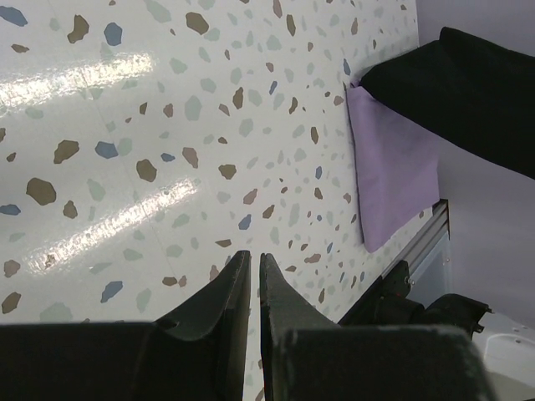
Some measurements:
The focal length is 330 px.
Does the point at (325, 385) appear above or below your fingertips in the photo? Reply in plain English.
The point at (325, 385) appears below the fingertips in the photo.
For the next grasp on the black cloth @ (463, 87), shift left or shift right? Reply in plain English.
Right, that's it.
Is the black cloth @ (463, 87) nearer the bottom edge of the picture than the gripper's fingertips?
No.
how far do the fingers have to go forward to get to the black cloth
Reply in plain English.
Something like 287 mm.
